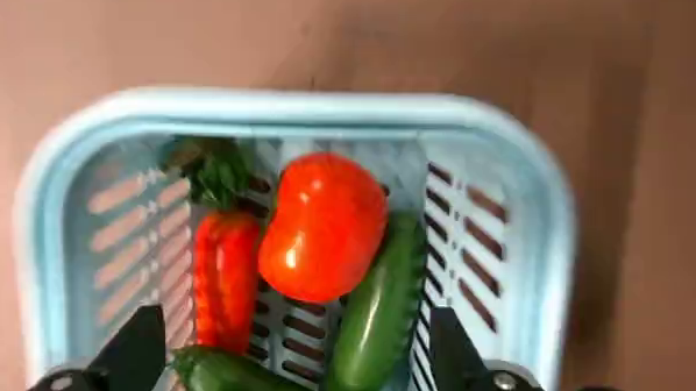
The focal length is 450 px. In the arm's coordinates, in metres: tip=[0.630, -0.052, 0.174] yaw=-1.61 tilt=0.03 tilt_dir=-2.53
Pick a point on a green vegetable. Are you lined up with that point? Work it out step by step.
Green vegetable: at (384, 303)
Where the gripper would land: (306, 238)
Offset right in the picture ≈ 0.047 m
Offset up in the picture ≈ -0.056 m
Picture right, in the arm's axes = (cos(yaw), sin(yaw)) = (cos(-1.61), sin(-1.61)) = (-0.039, -0.999)
Picture up, in the arm's axes = (-sin(yaw), cos(yaw)) = (0.999, -0.039)
Move = offset right × picture right + offset up × picture up = 0.047 × (-0.039, -0.999) + (-0.056) × (0.999, -0.039) = (-0.058, -0.045) m
Target = tip + move = (0.630, -0.052) + (-0.058, -0.045) = (0.572, -0.097) m
Length of the move = √((-0.058)² + (-0.045)²) = 0.073 m
Lined up (within 0.02 m)? 0.073 ≥ 0.02, so no
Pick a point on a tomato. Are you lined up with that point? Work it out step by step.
Tomato: at (325, 233)
Where the gripper would land: (306, 238)
Offset right in the picture ≈ 0.010 m
Offset up in the picture ≈ 0.002 m
Picture right, in the arm's axes = (cos(yaw), sin(yaw)) = (cos(-1.61), sin(-1.61)) = (-0.039, -0.999)
Picture up, in the arm's axes = (-sin(yaw), cos(yaw)) = (0.999, -0.039)
Move = offset right × picture right + offset up × picture up = 0.010 × (-0.039, -0.999) + 0.002 × (0.999, -0.039) = (0.002, -0.010) m
Target = tip + move = (0.630, -0.052) + (0.002, -0.010) = (0.632, -0.062) m
Length of the move = √(0.002² + (-0.010)²) = 0.010 m
Lined up (within 0.02 m)? 0.010 < 0.02, so yes
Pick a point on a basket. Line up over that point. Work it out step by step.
Basket: at (107, 221)
Where the gripper would land: (306, 238)
Offset right in the picture ≈ -0.084 m
Offset up in the picture ≈ 0.022 m
Picture right, in the arm's axes = (cos(yaw), sin(yaw)) = (cos(-1.61), sin(-1.61)) = (-0.039, -0.999)
Picture up, in the arm's axes = (-sin(yaw), cos(yaw)) = (0.999, -0.039)
Move = offset right × picture right + offset up × picture up = -0.084 × (-0.039, -0.999) + 0.022 × (0.999, -0.039) = (0.025, 0.083) m
Target = tip + move = (0.630, -0.052) + (0.025, 0.083) = (0.655, 0.031) m
Length of the move = √(0.025² + 0.083²) = 0.087 m
Lined up already (within 0.02 m)? 0.087 ≥ 0.02, so no
